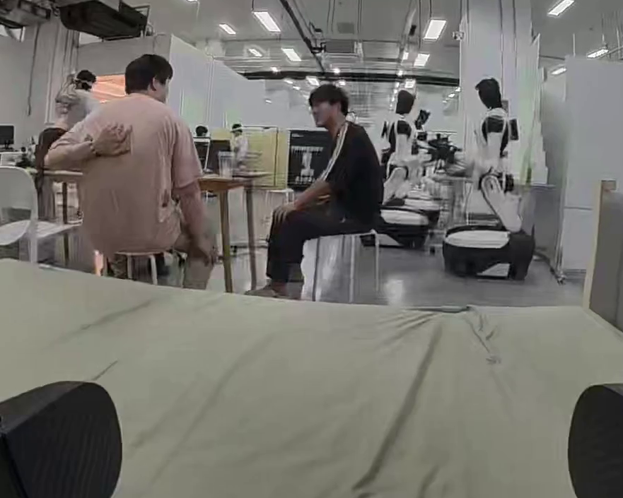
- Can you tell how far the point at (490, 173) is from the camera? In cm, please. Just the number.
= 278.3
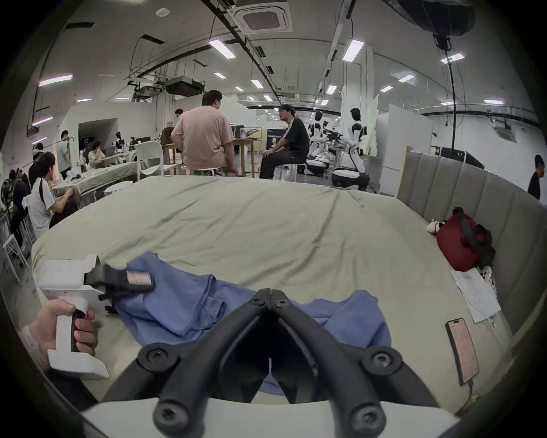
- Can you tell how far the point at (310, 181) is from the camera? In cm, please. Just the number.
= 324.4
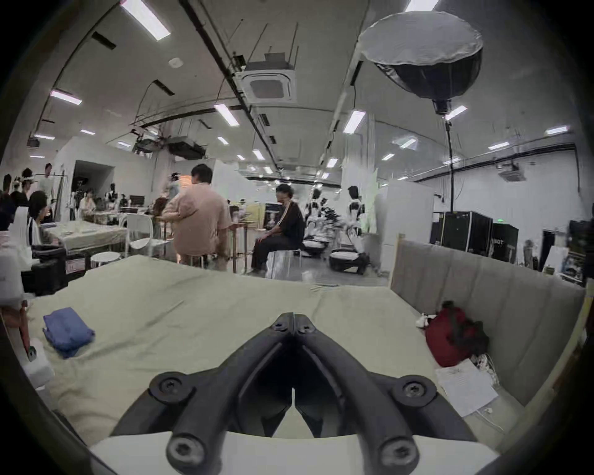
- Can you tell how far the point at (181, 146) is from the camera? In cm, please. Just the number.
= 512.6
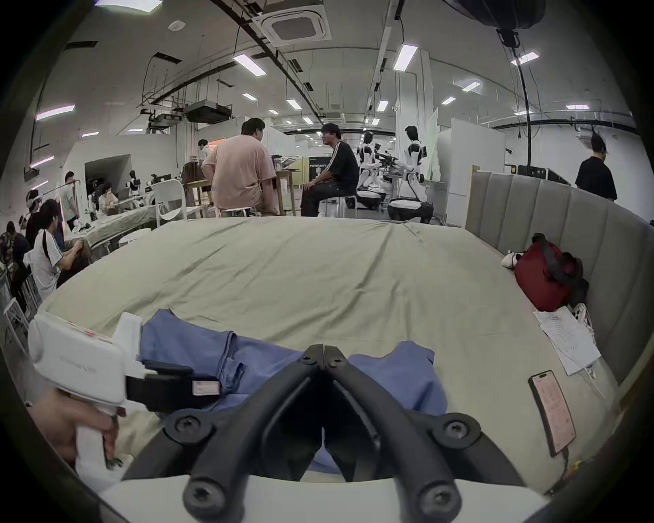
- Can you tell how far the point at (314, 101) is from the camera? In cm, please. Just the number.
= 615.6
